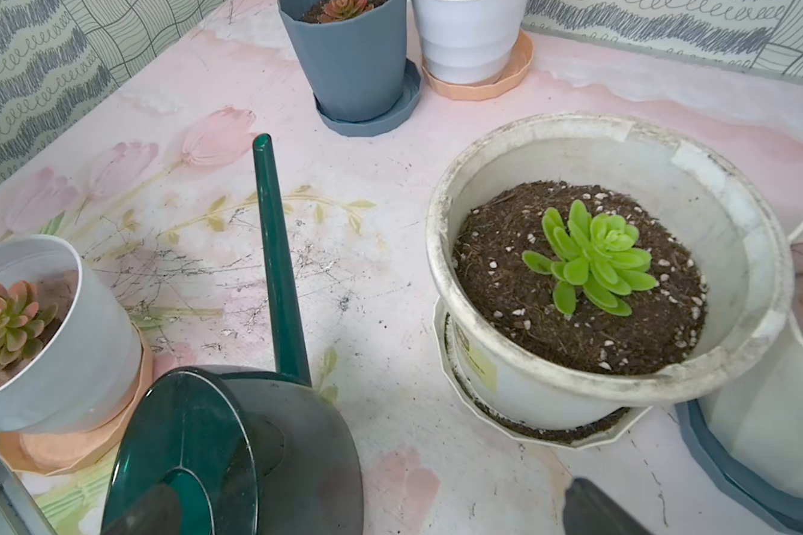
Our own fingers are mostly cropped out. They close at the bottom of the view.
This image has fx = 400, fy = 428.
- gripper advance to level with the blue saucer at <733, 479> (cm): 11.6
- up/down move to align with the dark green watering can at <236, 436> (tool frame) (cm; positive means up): -4.9
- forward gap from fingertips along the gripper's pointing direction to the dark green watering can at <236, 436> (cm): 6.3
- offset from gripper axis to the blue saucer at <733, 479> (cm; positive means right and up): [23.6, -14.0]
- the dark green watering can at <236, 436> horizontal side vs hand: left
